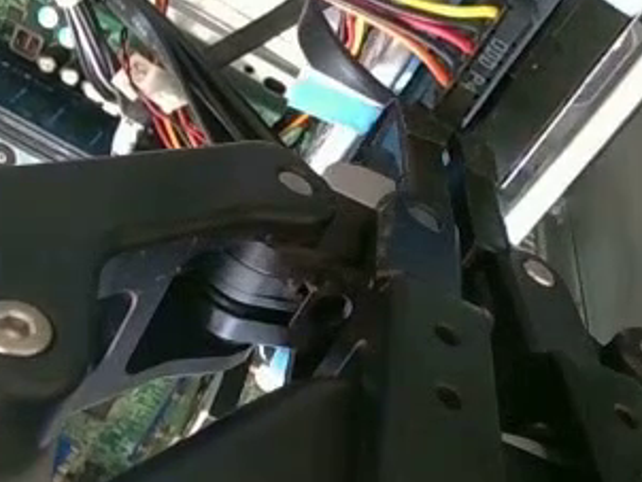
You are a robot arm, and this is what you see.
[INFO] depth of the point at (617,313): 24.3 centimeters
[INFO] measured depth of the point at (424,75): 16.0 centimeters
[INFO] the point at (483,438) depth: 7.9 centimeters
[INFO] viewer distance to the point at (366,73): 15.8 centimeters
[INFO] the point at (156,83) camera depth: 26.4 centimeters
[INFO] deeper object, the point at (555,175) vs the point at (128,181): the point at (555,175)
